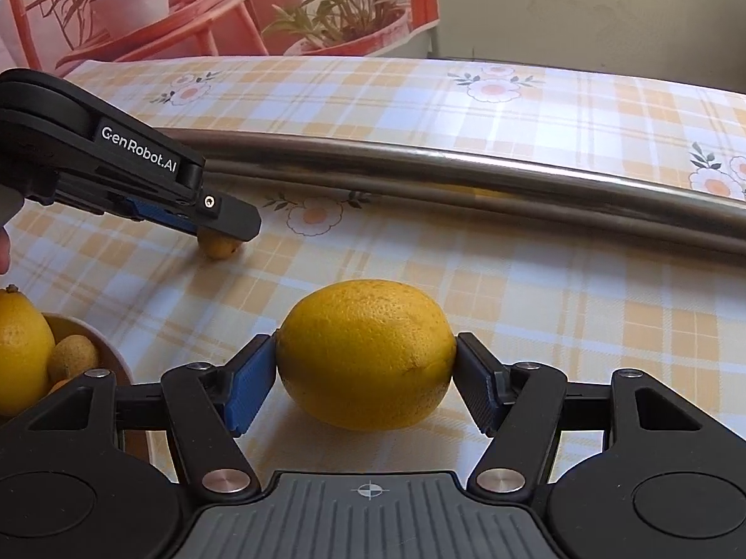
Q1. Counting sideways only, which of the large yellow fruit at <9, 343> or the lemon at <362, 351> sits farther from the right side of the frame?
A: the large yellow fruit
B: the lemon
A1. A

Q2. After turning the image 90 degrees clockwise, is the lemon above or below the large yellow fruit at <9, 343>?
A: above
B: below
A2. B

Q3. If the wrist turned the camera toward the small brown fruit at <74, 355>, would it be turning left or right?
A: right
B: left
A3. B

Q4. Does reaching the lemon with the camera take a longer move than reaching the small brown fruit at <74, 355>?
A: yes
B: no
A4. B

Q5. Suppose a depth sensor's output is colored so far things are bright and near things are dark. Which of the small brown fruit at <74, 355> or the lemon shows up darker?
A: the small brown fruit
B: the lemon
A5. B

